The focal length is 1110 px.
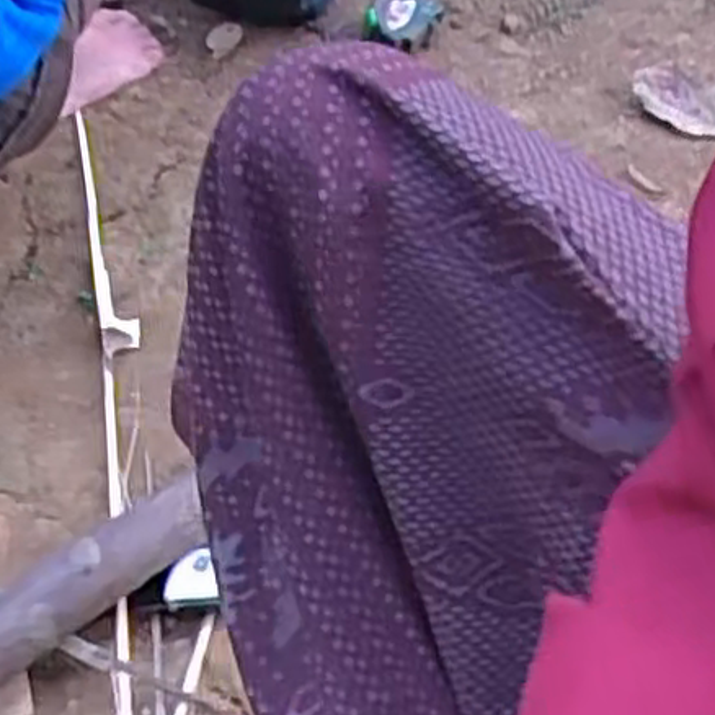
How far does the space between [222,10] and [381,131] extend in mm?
875

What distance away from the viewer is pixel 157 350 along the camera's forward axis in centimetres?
87.5

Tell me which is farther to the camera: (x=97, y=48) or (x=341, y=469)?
(x=97, y=48)

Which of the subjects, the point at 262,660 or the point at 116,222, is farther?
the point at 116,222

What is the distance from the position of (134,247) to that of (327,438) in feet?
1.915

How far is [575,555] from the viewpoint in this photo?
0.390 metres

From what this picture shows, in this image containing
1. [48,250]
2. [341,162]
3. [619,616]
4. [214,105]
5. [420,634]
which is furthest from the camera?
[214,105]

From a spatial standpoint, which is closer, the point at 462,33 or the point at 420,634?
the point at 420,634

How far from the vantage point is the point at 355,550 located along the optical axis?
1.354 ft

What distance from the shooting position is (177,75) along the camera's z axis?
3.633ft

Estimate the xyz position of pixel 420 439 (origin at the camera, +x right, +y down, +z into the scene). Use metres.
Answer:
(0.022, 0.029, 0.397)

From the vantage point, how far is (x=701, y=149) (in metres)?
1.071

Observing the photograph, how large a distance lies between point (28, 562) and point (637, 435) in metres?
0.535

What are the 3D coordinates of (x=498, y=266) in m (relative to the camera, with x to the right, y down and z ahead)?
(0.048, -0.031, 0.376)

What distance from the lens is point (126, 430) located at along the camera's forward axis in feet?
2.765

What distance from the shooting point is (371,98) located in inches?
14.91

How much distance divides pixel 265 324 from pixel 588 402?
117mm

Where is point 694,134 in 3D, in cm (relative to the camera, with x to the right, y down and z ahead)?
(33.4, -22.1, 108.3)

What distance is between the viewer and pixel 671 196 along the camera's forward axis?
1025mm

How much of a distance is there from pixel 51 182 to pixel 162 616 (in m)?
0.449

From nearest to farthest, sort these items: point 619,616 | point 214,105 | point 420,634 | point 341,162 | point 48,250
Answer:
point 619,616, point 341,162, point 420,634, point 48,250, point 214,105

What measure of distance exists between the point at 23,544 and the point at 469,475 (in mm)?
473

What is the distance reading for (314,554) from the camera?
1.354ft
